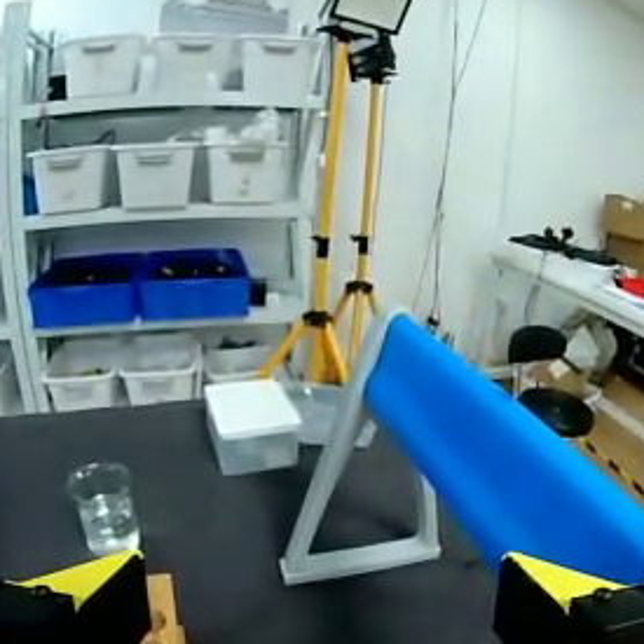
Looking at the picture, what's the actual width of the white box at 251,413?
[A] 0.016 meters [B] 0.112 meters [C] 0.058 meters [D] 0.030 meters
[B] 0.112 meters
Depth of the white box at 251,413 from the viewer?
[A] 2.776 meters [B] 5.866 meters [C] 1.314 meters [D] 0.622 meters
[D] 0.622 meters
